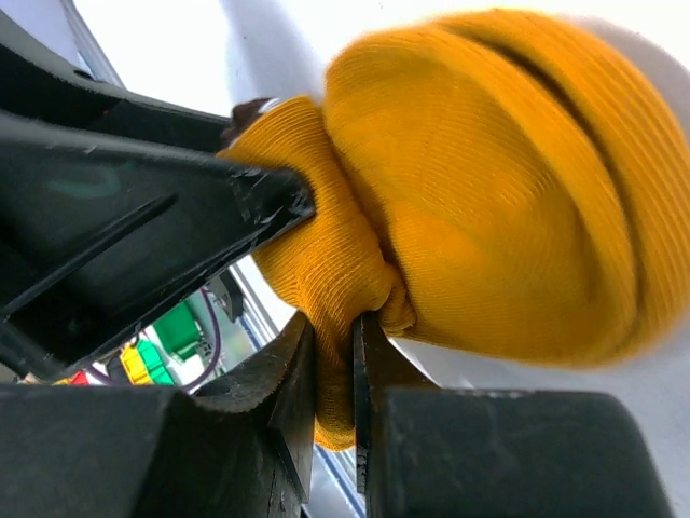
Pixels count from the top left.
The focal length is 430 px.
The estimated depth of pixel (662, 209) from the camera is 62 millimeters.
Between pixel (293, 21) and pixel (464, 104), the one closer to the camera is pixel (464, 104).
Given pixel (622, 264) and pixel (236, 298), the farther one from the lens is pixel (236, 298).
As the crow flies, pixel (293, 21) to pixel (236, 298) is 273 millimeters.
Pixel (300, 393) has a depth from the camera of 88 millimeters.
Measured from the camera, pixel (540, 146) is 67 millimeters away.
